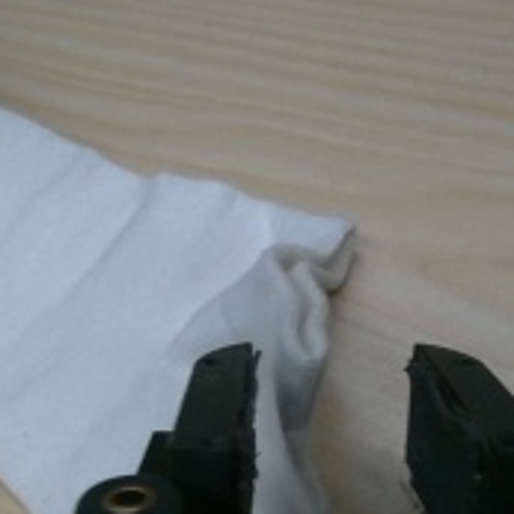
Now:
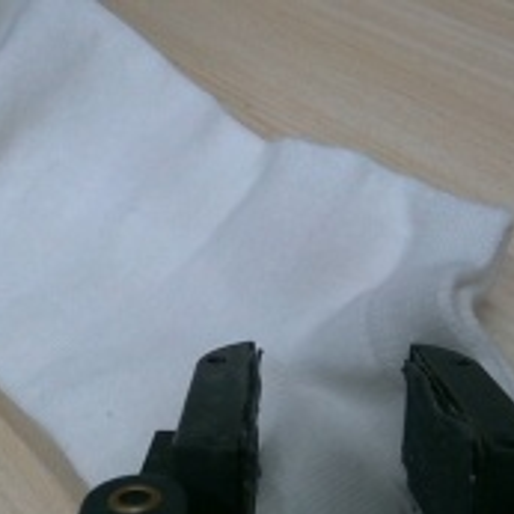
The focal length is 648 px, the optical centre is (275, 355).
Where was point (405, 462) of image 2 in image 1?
on the gripper
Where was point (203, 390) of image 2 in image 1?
on the gripper
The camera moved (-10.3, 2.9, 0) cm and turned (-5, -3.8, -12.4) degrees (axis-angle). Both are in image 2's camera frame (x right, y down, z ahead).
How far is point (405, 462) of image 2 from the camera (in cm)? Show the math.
Same point in image 1: it moves with the camera, so can't triangulate
Depth ≈ 9.1 cm
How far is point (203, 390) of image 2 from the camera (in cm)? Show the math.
Same point in image 1: it moves with the camera, so can't triangulate
Depth ≈ 8.0 cm
